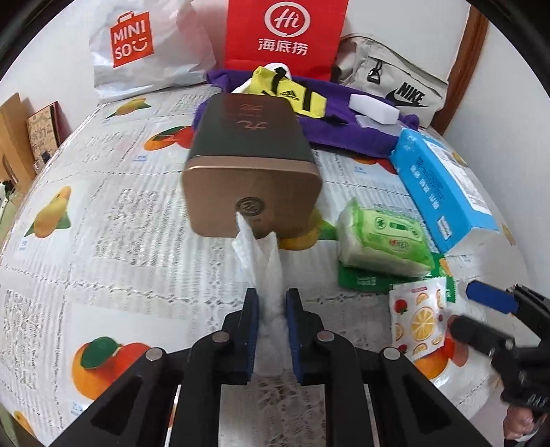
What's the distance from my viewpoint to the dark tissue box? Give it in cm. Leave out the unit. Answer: 11.2
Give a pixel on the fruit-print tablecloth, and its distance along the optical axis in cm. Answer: (98, 242), 12.8 centimeters
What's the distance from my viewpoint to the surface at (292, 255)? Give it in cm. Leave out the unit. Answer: 15.3
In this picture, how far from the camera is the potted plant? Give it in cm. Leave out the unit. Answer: not visible
